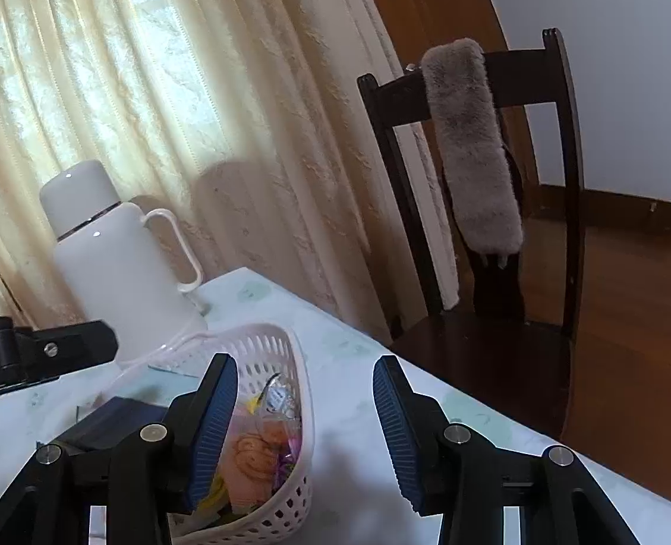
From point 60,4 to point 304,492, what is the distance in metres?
1.132

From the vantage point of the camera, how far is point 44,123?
61.3 cm

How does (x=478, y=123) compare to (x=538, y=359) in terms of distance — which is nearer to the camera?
(x=478, y=123)

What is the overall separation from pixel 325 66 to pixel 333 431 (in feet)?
3.380

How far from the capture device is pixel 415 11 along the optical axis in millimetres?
1234

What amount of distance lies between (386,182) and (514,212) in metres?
0.582

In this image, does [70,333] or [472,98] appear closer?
[70,333]

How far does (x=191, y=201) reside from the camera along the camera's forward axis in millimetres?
850

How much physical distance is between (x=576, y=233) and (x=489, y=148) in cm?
20.4

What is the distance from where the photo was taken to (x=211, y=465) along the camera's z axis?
80 mm

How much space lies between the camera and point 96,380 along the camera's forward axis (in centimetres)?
39.0

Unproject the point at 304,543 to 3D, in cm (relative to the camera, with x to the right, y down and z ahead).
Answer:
(-1.4, 15.0, 16.2)

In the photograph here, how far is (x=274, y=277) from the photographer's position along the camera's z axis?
3.580ft

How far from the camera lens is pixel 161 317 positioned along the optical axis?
0.359 metres

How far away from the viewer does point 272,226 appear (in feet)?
3.463

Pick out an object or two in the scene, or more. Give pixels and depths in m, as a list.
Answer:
- chair (521, 78): 0.465 m
- curtain (94, 72): 0.691 m

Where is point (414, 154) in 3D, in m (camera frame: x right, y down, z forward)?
(0.268, -0.388, 1.159)

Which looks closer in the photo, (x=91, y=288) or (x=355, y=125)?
(x=91, y=288)
